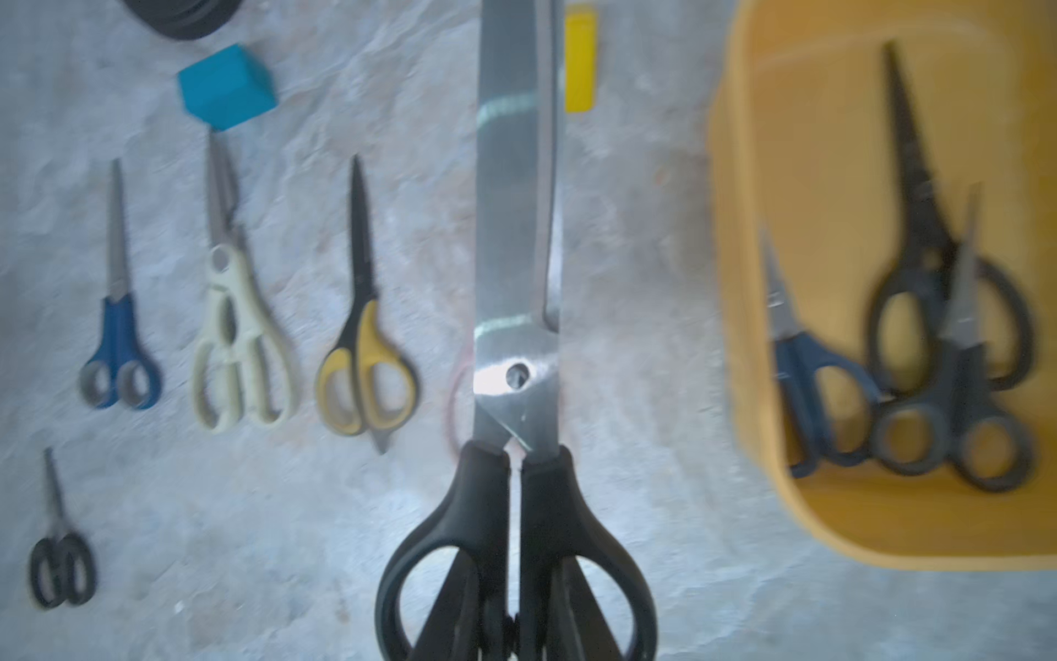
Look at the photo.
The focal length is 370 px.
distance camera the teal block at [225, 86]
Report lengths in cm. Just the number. 24.0
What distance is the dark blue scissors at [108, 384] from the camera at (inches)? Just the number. 11.4
